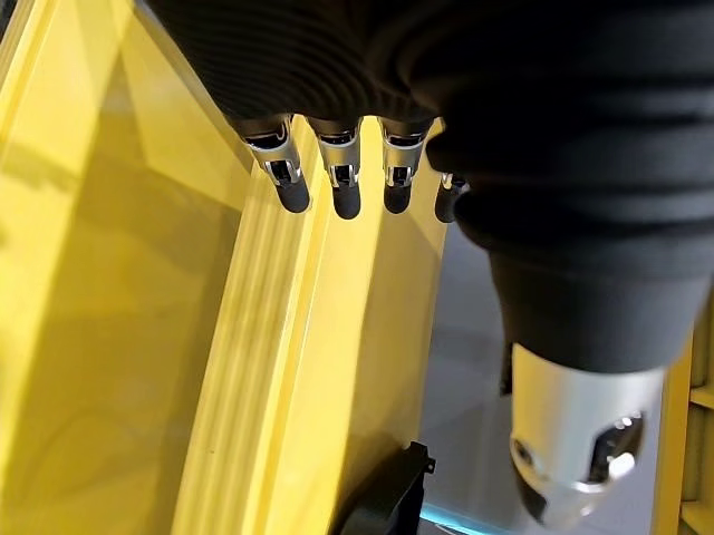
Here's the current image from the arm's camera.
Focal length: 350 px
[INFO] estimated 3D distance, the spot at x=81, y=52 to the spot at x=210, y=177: 182 millimeters
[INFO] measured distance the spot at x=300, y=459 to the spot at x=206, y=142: 476 millimeters
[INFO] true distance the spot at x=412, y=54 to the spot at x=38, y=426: 465 millimeters
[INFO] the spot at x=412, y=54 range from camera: 54 millimeters
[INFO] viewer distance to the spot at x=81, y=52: 353 millimeters
